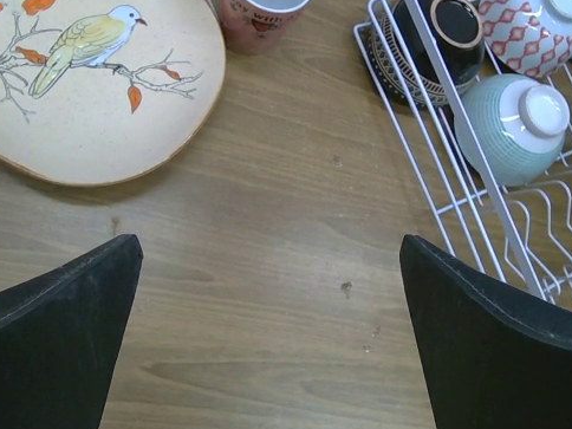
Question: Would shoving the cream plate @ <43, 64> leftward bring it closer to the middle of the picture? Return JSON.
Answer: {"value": "no"}

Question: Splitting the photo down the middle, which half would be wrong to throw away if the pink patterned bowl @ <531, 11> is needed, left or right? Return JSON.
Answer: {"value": "right"}

